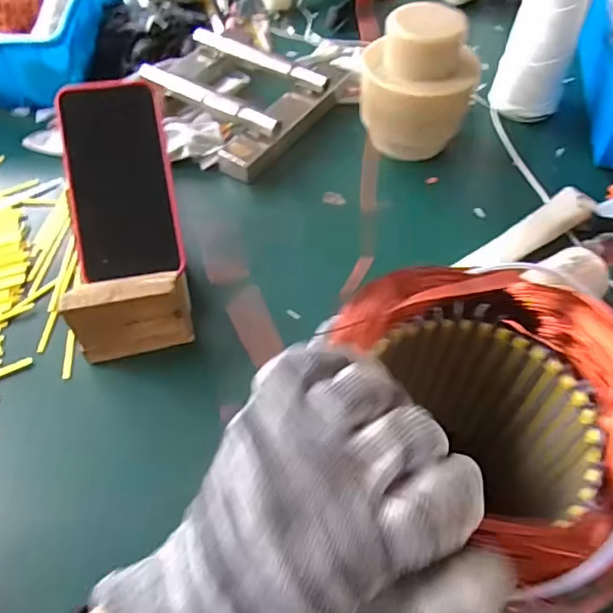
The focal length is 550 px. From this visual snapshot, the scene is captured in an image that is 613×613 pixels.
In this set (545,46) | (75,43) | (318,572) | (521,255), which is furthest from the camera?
(75,43)

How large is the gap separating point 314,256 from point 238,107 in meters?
0.19

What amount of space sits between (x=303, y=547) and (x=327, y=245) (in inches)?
14.73

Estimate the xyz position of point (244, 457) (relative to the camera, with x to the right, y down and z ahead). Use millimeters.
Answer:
(-21, 50, 183)

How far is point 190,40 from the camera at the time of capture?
675mm

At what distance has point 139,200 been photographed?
1.504ft

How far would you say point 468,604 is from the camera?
0.510 feet

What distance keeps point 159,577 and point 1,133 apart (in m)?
0.56

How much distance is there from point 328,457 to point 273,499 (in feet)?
0.07

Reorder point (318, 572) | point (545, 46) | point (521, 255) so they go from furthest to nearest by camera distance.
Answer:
point (545, 46) > point (521, 255) > point (318, 572)

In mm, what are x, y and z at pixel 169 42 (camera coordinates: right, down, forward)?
(-174, -334, 699)

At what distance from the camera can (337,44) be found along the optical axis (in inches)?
27.32

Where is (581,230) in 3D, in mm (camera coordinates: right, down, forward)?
(250, -69, 502)

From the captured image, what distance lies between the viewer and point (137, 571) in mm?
209

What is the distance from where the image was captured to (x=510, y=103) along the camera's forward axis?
0.61 m

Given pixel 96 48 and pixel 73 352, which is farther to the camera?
pixel 96 48

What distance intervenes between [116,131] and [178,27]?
1.025 feet

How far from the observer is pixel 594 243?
49.9 cm

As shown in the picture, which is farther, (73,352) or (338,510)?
(73,352)

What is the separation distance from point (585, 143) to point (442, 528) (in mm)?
555

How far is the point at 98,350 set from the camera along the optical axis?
410 mm

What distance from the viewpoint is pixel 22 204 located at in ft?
1.78
